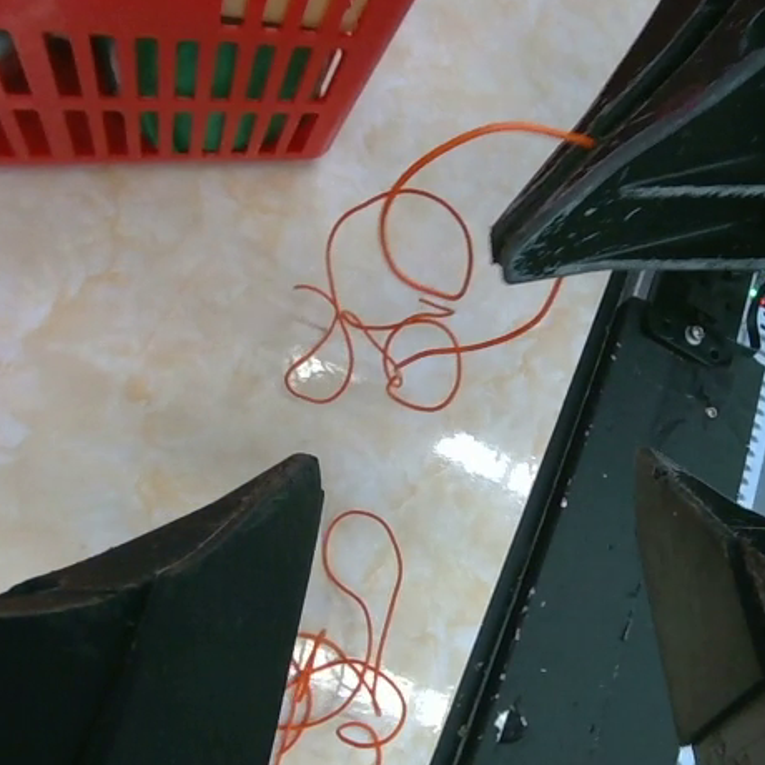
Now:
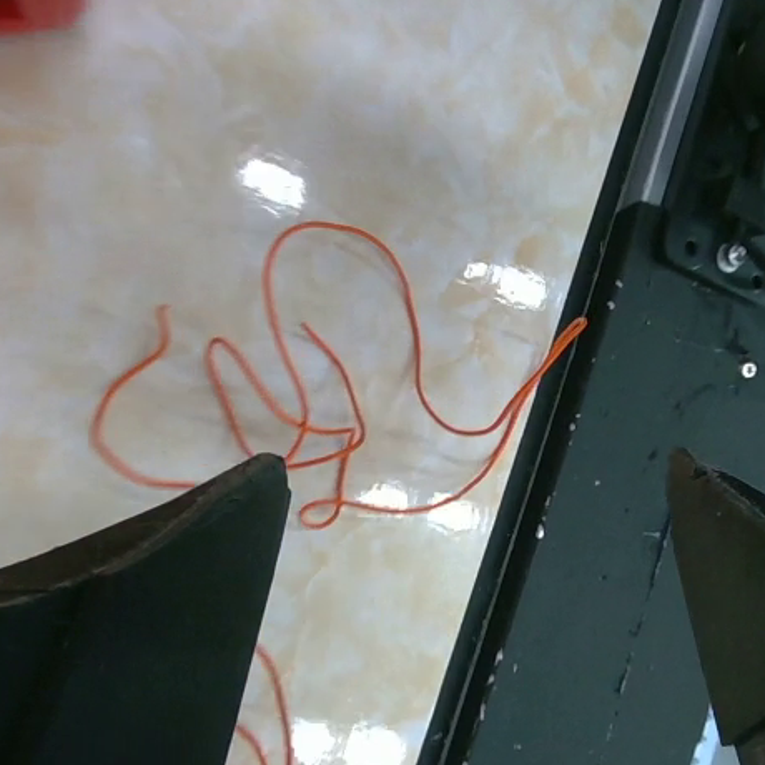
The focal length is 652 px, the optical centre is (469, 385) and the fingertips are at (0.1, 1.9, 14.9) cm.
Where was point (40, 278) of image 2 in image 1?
[272, 279]
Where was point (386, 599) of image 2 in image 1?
[454, 528]
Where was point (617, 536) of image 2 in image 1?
[620, 517]
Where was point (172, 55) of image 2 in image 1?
[360, 183]
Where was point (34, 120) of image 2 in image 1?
[284, 204]
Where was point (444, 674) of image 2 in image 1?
[490, 599]
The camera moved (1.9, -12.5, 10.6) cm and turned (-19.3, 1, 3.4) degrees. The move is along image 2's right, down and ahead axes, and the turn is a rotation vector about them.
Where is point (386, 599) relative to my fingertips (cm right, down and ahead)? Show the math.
Same point in image 1: (454, 528)
Lens distortion: small
Corrected for the turn = (454, 528) rotated by (19.3, -1, -3.4) degrees = (445, 307)
Shift in y = 307 - 599 = -292 px
Pixels from centre = 307 - 385 = -78 px
Depth = (focal length * move down - pixels from centre * move ahead) / shift = (652 * (-12.5) - (-78) * 10.6) / (-292) = (-8150 - (-826.8)) / (-292) = -7323.2 / (-292) = 25.1 cm
Right of the camera = (x - centre x) * depth / focal length = (386 - 469) * 25.1 / 652 = -3.2 cm
Down from the camera = (y - centre y) * depth / focal length = (599 - 385) * 25.1 / 652 = 8.2 cm
From the fingertips = (right, down, depth) - fingertips = (-3.2, 8.2, 25.1) - (0.1, 1.9, 14.9) = (-3.3, 6.3, 10.2) cm
Between the fingers? no
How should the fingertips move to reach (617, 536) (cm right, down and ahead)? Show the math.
Same point in image 1: (620, 517)
Lens distortion: small
Corrected for the turn = (620, 517) rotated by (19.3, -1, -3.4) degrees = (608, 286)
Shift in y = 286 - 536 = -250 px
Pixels from centre = 286 - 385 = -99 px
Depth = (focal length * move down - pixels from centre * move ahead) / shift = (652 * (-12.5) - (-99) * 10.6) / (-250) = (-8150 - (-1049.4)) / (-250) = -7100.6 / (-250) = 28.4 cm
Right of the camera = (x - centre x) * depth / focal length = (617 - 469) * 28.4 / 652 = 6.4 cm
Down from the camera = (y - centre y) * depth / focal length = (536 - 385) * 28.4 / 652 = 6.6 cm
From the fingertips = (right, down, depth) - fingertips = (6.4, 6.6, 28.4) - (0.1, 1.9, 14.9) = (6.3, 4.7, 13.5) cm
Between the fingers? no
